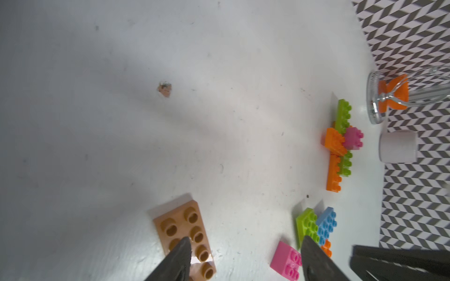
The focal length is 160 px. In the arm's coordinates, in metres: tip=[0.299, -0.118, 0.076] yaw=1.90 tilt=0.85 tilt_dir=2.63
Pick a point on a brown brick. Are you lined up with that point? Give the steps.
Brown brick: at (180, 223)
Spot straight below the gripper: (201, 217)
Gap right in the picture ≈ -0.017 m
Gap up in the picture ≈ -0.001 m
Picture right, in the arm's axes = (cos(yaw), sin(yaw)) = (cos(1.90), sin(1.90)) = (-0.323, 0.946)
Picture up, in the arm's axes = (-sin(yaw), cos(yaw)) = (-0.946, -0.323)
Move = gap right × picture right + gap up × picture up = -0.017 × (-0.323, 0.946) + (-0.001) × (-0.946, -0.323) = (0.006, -0.016) m
Goal = tip + move = (0.299, -0.118) + (0.006, -0.016) = (0.305, -0.134) m
Distance to move = √(0.006² + (-0.016)²) = 0.017 m
Lined up (within 0.02 m)? 0.017 < 0.02, so yes
